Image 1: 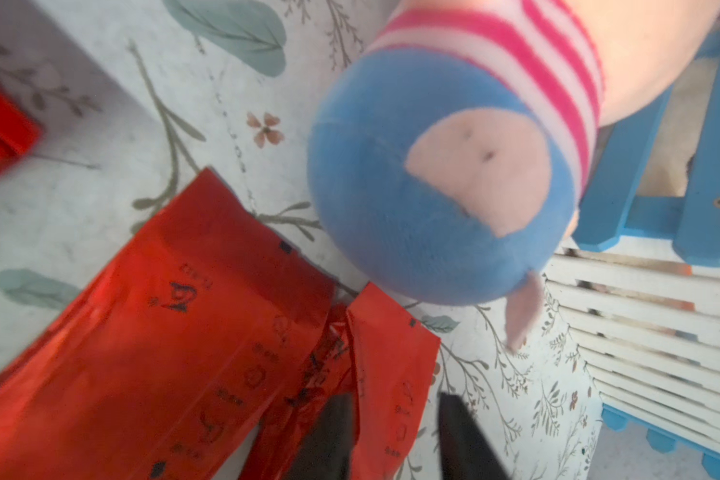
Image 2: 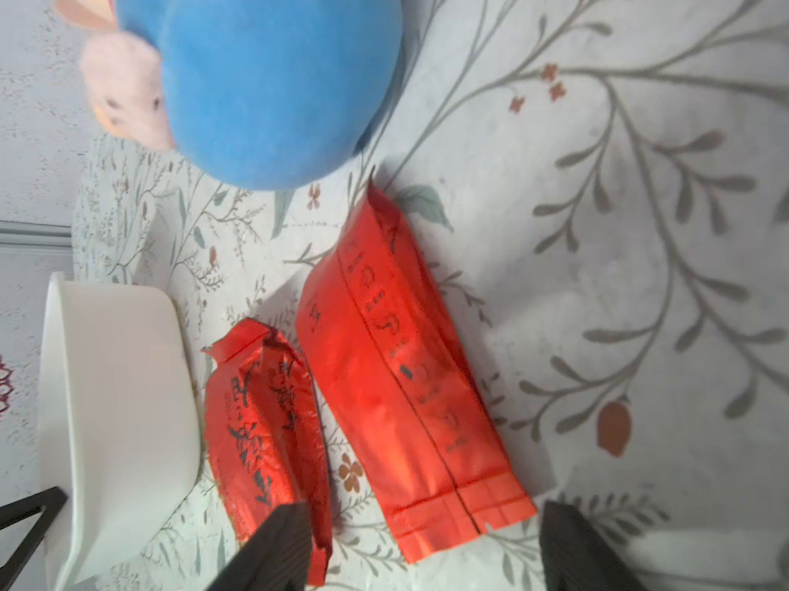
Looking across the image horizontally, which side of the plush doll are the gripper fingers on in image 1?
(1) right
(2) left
(2)
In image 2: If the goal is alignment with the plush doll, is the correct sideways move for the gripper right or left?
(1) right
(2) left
(2)
